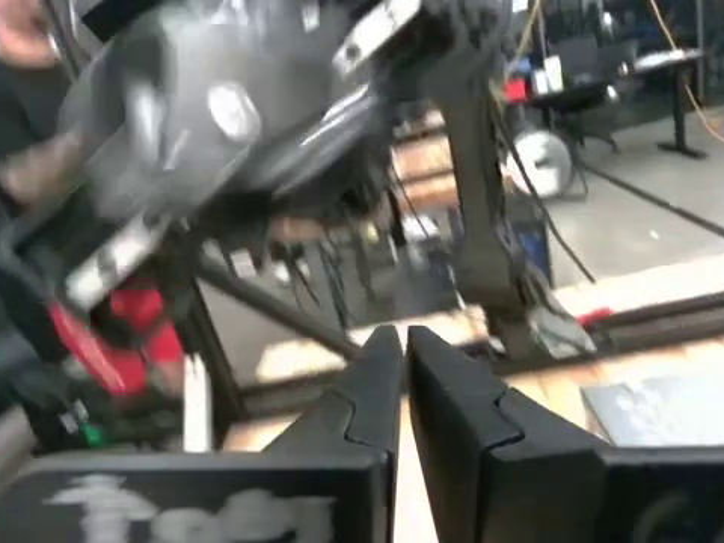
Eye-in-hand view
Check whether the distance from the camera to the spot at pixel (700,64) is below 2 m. No
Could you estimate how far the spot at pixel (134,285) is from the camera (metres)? 0.174 m
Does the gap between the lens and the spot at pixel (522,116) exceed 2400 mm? Yes
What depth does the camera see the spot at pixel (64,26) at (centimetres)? 45.5 cm
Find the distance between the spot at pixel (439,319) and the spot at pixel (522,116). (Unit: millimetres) 3361 mm
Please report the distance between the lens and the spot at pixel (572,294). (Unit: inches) 27.9 in
